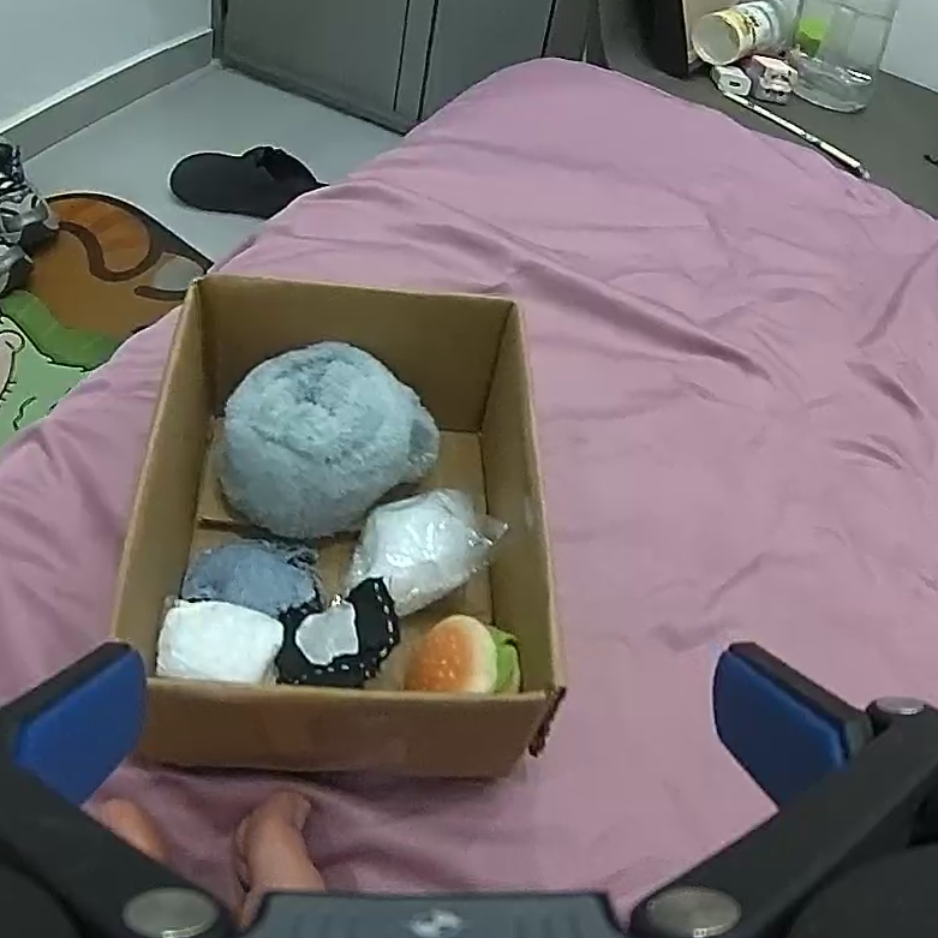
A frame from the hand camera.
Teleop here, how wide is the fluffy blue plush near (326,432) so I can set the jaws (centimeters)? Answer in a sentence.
I'd put it at 9.4 cm.

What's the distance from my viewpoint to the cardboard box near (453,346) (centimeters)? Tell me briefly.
Looks like 42.5 cm.

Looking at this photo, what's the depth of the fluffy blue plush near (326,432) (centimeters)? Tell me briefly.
Maybe 37.0 cm.

